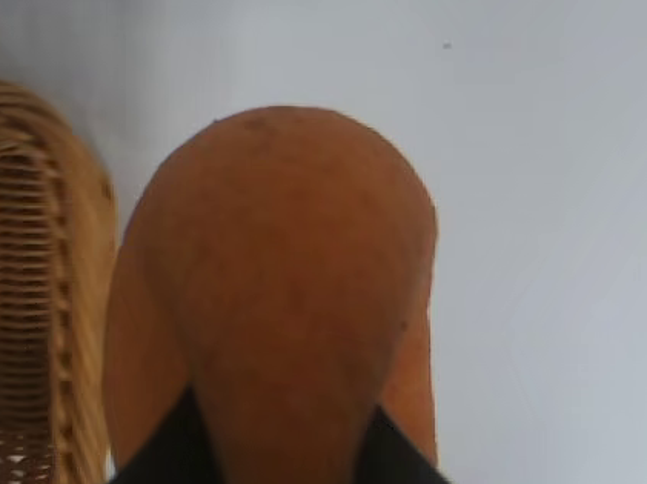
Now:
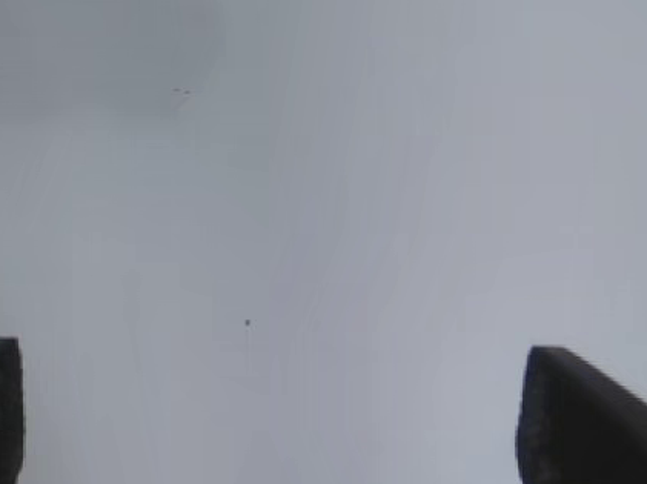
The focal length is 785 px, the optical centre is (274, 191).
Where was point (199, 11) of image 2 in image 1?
out of view
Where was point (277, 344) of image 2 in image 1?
[474, 66]
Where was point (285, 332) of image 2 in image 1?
[483, 54]
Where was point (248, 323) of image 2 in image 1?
[447, 42]
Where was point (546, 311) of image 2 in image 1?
out of view
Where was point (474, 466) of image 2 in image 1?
out of view
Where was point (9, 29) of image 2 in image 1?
out of view
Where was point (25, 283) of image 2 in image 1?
out of view
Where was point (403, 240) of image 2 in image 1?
out of view
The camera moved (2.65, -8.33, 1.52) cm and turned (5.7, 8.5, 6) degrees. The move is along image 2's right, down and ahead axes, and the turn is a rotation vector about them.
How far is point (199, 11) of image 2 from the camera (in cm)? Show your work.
Same point in image 1: out of view, so can't triangulate
Depth by eye ≈ 30.6 cm
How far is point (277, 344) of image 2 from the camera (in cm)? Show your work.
Same point in image 1: (474, 66)
Lens distortion: small
Corrected for the turn = (474, 66) rotated by (-5.7, -8.5, -6) degrees = (343, 134)
Shift in y = 134 - 344 = -210 px
Pixels from centre = 134 - 191 = -57 px
Depth = (focal length * move down - pixels from centre * move ahead) / shift = (785 * (-8.33) - (-57) * 1.52) / (-210) = (-6539.05 - (-86.64)) / (-210) = -6452.41 / (-210) = 30.7 cm
